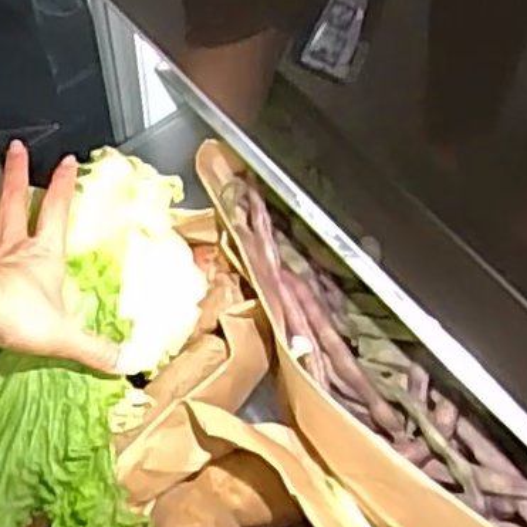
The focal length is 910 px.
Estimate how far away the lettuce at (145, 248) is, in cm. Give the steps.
Edges: (101, 148), (157, 371)
Physical size ~ 14.8 cm
Apparent size = sqrt((157 - 101)**2 + (371 - 148)**2) = 230 px
Distance = focal length * physical size / apparent size = 910 * 14.8 / 230 = 58.6 cm
